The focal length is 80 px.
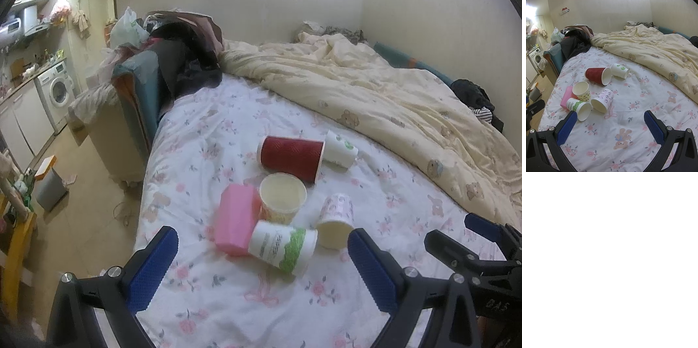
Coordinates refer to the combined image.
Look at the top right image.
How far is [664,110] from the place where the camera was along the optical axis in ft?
0.829

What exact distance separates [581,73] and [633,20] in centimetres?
148.5

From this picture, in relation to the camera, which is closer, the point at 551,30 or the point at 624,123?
the point at 624,123

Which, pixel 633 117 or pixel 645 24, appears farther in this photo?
pixel 645 24

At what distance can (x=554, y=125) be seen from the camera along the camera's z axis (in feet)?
0.812

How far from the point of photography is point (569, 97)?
0.301 meters

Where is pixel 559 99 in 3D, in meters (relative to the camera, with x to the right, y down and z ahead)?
(-0.272, 0.067, 0.352)

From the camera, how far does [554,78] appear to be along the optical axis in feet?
2.729

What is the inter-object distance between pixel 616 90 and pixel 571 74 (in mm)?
333

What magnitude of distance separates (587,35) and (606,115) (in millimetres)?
1199

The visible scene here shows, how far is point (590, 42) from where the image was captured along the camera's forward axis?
3.240ft

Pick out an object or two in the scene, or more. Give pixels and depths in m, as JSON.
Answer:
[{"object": "red ribbed cup", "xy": [597, 77], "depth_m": 0.367}, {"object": "pink-patterned cup", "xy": [603, 100], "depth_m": 0.267}, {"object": "cream bear-print duvet", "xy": [666, 52], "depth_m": 0.456}, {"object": "green-and-white cup", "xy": [579, 108], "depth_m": 0.243}, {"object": "yellow-patterned cup", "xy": [582, 91], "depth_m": 0.301}]

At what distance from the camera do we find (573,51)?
813 mm

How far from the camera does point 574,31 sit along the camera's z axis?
34.64 inches

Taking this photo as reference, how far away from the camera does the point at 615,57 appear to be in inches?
23.77

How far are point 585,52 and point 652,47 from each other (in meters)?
0.633

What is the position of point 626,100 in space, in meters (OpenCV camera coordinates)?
(0.057, 0.060, 0.321)

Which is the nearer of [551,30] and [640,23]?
[640,23]
